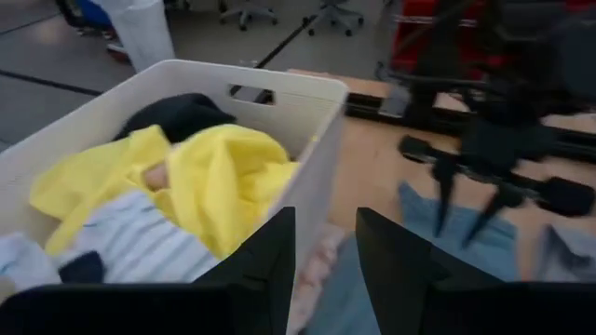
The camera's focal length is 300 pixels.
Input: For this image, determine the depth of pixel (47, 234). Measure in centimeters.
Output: 34.1
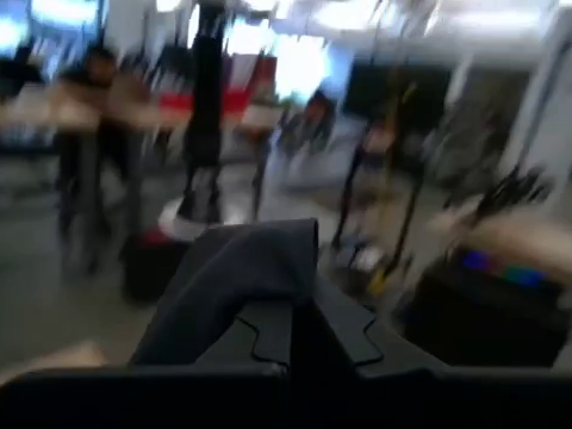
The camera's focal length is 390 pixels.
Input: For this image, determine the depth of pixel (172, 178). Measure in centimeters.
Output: 230.7
